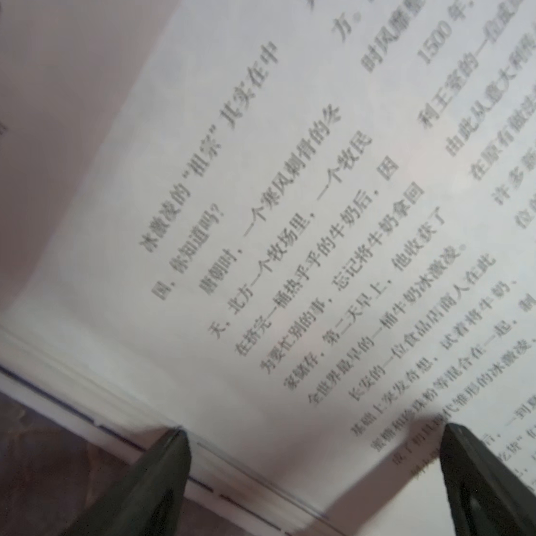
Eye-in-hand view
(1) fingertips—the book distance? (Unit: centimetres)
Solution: approx. 6.2 cm
